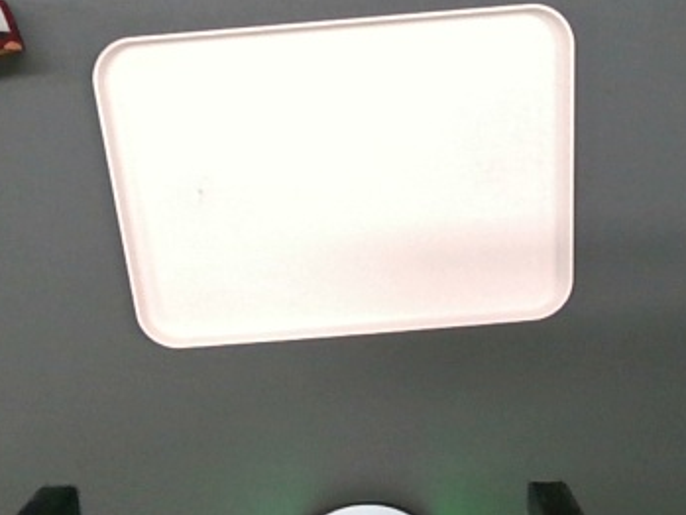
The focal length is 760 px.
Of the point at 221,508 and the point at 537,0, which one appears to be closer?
the point at 537,0

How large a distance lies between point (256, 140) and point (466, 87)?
17.3 centimetres

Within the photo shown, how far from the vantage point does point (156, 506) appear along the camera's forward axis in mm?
711

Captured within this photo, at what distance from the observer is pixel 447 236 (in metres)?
0.637

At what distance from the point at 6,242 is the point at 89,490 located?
24.0cm

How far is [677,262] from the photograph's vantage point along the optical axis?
0.643m

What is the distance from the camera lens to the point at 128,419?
0.685 metres

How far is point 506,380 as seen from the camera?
675 millimetres

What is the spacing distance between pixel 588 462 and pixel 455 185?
0.958 ft

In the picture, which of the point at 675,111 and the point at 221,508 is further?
the point at 221,508

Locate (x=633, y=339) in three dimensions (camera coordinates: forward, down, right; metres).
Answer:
(0.664, 0.071, 0.255)

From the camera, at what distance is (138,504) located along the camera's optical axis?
27.95 inches

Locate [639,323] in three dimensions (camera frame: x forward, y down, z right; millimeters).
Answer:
(660, 57, 259)

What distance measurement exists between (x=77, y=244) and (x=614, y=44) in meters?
0.464

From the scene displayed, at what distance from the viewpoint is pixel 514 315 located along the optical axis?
657mm

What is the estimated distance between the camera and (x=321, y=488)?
0.707m

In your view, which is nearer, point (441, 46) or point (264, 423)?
point (441, 46)
